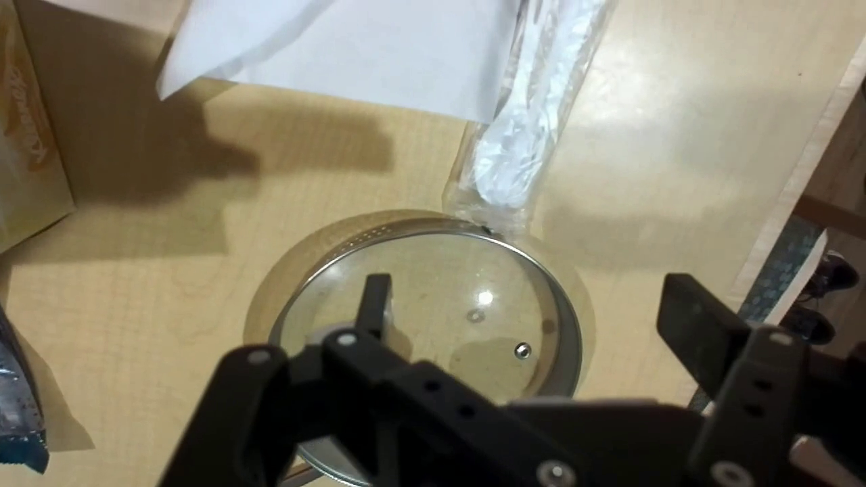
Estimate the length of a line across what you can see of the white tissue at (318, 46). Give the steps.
Actual size ≈ 17.3 cm
Edges: (176, 36), (506, 61)
Apparent size = √((506 − 176)² + (61 − 36)²) = 331 px
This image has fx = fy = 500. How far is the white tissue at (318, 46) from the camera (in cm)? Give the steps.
Distance = focal length × actual size / apparent size = 500 × 17.3 / 331 = 26.1 cm
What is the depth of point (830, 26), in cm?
29.6
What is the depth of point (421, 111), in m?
0.286
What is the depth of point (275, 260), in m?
0.311
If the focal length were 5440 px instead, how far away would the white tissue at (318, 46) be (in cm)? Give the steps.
Distance = focal length × actual size / apparent size = 5440 × 17.3 / 331 = 284.3 cm
